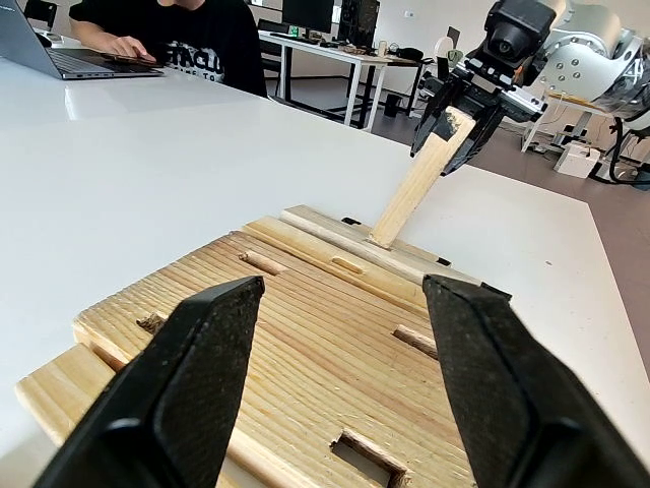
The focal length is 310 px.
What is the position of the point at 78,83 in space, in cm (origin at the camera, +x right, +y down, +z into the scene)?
(-50.1, -35.2, 60.0)

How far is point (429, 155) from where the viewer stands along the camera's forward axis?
0.814 feet

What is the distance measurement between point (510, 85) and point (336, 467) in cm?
29.4

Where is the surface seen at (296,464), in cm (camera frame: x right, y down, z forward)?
(-1.6, 8.6, 13.2)

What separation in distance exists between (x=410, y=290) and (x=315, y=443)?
14.4cm

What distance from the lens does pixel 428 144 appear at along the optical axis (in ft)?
0.809

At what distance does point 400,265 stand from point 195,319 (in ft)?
0.749

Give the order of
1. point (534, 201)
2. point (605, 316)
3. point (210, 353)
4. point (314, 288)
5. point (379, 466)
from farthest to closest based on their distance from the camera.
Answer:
1. point (534, 201)
2. point (605, 316)
3. point (314, 288)
4. point (379, 466)
5. point (210, 353)

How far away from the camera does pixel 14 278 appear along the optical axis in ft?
0.731

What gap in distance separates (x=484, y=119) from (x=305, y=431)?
0.267 meters

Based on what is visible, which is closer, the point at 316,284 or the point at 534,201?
the point at 316,284

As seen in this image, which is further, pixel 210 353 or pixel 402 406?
pixel 402 406

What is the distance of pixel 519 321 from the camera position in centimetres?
6.5

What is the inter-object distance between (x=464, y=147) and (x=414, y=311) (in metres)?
0.142

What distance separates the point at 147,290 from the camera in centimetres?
19.0

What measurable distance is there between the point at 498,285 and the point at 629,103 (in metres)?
0.201

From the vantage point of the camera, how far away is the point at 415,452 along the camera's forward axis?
14.6cm

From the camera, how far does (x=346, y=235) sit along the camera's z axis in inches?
11.72

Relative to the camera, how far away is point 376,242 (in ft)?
0.970

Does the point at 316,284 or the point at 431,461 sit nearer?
the point at 431,461

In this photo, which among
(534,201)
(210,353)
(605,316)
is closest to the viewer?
(210,353)

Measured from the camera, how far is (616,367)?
0.854 feet

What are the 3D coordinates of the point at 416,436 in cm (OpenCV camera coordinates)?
(4.1, 8.6, 15.3)
